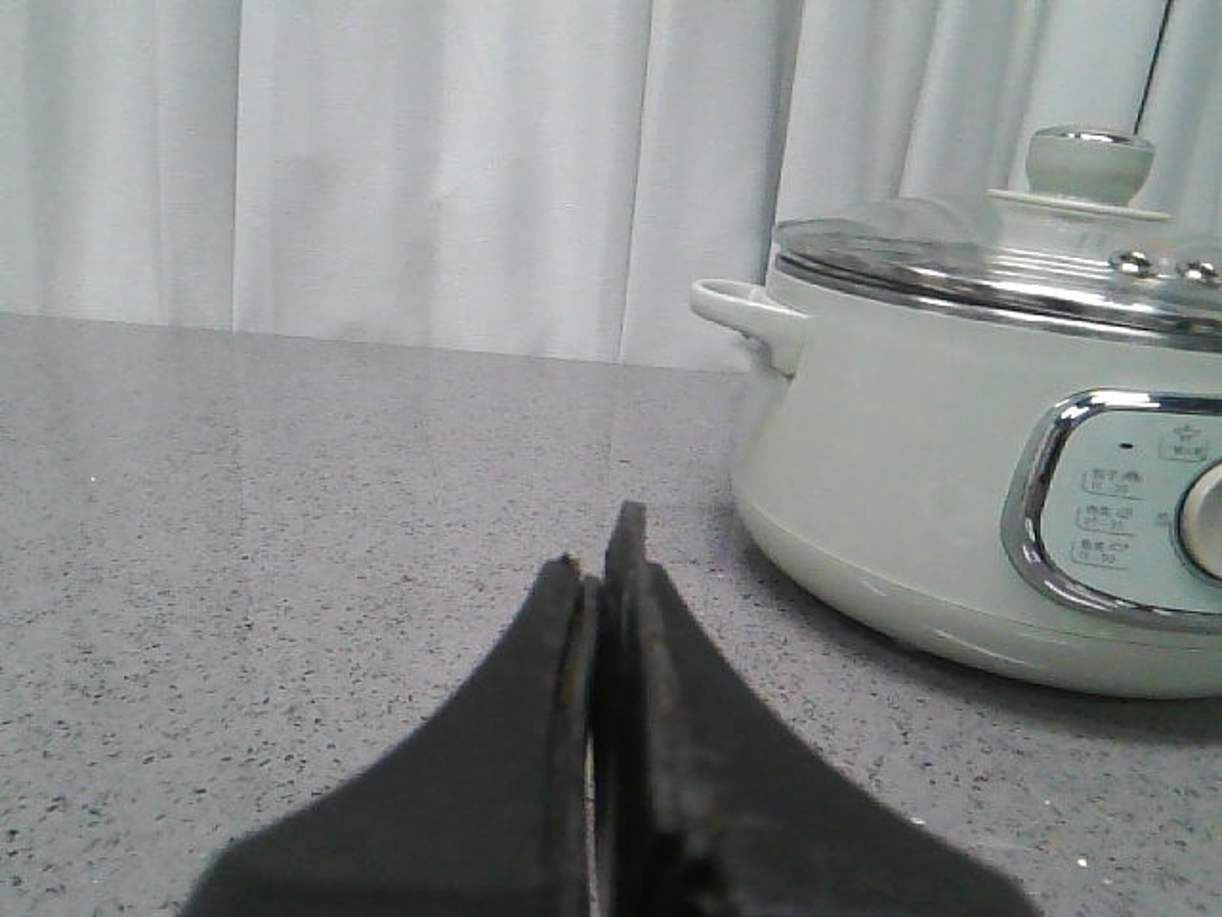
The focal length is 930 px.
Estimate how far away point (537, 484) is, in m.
0.494
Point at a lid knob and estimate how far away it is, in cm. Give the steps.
Location: (1075, 161)
Opposite edges: (1083, 199), (1094, 129)
Size in the image = sqrt((1094 - 1083)^2 + (199 - 129)^2) = 71 px
Actual size: about 2.6 cm
Distance = focal length * actual size / size in the image = 930 * 2.6 / 71 = 34.1 cm
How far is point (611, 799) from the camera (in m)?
0.096
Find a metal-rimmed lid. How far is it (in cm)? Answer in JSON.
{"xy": [888, 256], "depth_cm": 33.2}
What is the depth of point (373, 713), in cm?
28.8
